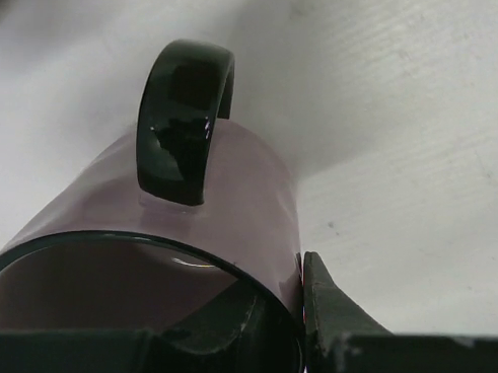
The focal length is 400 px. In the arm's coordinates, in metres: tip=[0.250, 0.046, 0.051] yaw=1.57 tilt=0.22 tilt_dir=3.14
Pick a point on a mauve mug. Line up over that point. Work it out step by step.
Mauve mug: at (182, 212)
Spot straight below the gripper: (295, 192)
Error right in the picture ≈ -0.025 m
Error up in the picture ≈ 0.045 m, ignoring height (the point only appears below the landing spot because of the viewpoint)
Picture right, in the arm's axes = (cos(yaw), sin(yaw)) = (cos(1.57), sin(1.57)) = (0.001, 1.000)
Picture up, in the arm's axes = (-sin(yaw), cos(yaw)) = (-1.000, 0.001)
Move = error right × picture right + error up × picture up = -0.025 × (0.001, 1.000) + 0.045 × (-1.000, 0.001) = (-0.045, -0.025) m
Goal = tip + move = (0.250, 0.046) + (-0.045, -0.025) = (0.205, 0.021) m
Distance to move = √((-0.045)² + (-0.025)²) = 0.051 m
Lined up before the move (within 0.02 m)? 0.051 ≥ 0.02, so no
